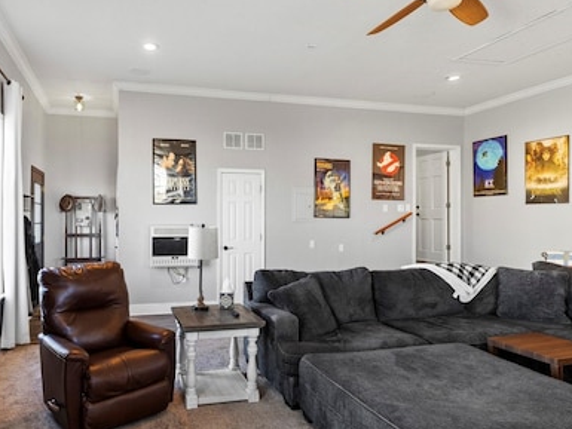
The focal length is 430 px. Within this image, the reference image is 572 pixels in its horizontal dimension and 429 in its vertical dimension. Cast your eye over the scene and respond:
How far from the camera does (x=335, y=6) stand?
12.2 ft

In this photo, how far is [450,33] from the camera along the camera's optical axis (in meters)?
4.43

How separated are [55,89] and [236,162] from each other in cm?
275

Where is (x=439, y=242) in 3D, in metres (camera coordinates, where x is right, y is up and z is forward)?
(2.52, -0.49, 7.76)

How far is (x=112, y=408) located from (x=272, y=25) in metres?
3.41

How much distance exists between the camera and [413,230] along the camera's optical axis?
23.4 ft

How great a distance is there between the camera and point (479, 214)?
23.5 ft

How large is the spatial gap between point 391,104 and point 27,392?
6.15 meters

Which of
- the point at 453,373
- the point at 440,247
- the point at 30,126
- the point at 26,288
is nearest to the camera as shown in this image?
the point at 453,373

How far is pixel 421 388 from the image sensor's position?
225cm

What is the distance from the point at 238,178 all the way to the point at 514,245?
400 cm

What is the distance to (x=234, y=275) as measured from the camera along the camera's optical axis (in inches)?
237

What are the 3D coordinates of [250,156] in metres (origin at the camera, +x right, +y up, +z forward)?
(-0.54, 0.82, 6.15)

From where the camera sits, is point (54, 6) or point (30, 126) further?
point (30, 126)

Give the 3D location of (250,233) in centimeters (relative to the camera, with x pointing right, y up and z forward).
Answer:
(-54, -28, 613)

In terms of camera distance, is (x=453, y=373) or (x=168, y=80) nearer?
(x=453, y=373)

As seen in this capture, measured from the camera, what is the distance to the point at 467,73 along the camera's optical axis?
5701 mm

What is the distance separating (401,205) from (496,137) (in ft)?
5.33

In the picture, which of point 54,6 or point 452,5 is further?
point 54,6

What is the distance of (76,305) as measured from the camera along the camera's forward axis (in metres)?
2.77

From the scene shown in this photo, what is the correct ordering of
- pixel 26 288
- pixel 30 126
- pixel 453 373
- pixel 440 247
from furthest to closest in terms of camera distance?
pixel 440 247 → pixel 30 126 → pixel 26 288 → pixel 453 373

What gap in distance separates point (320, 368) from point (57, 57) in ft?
14.1

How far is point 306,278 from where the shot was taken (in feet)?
11.7
